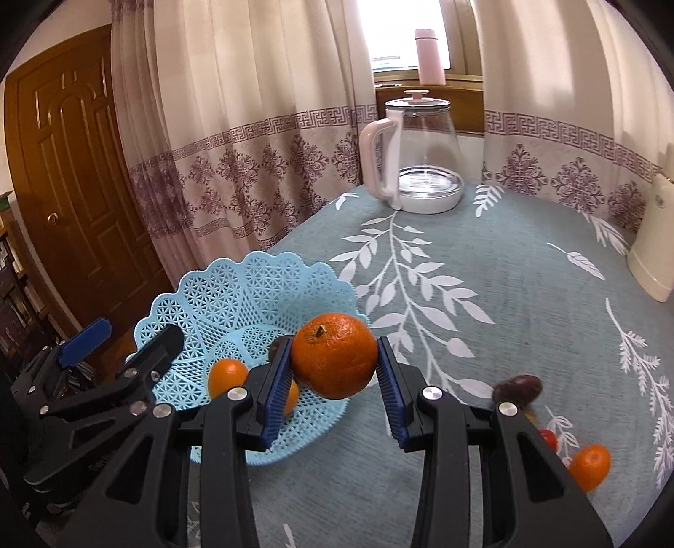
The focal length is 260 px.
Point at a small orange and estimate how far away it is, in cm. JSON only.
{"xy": [333, 353], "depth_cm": 10.0}
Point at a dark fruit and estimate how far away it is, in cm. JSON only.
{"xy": [522, 389], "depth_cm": 14.0}
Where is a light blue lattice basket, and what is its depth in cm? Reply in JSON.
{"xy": [230, 309], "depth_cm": 27.1}
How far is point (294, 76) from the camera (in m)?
0.53
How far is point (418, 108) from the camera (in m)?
0.32
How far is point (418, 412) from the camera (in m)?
0.07
